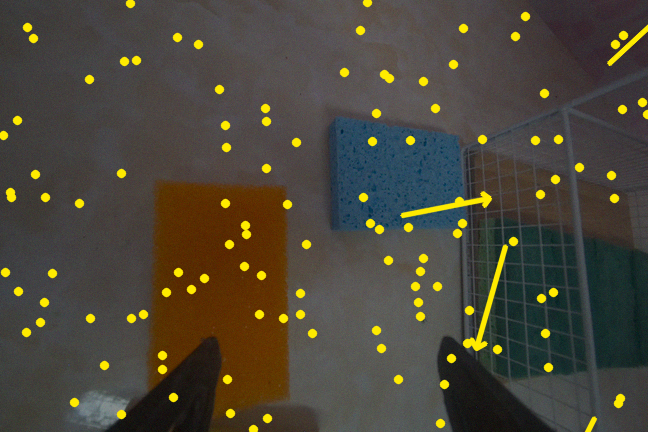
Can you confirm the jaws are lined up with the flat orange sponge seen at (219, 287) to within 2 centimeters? No
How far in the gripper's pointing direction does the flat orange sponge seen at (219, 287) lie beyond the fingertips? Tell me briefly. Around 4.1 centimeters forward.
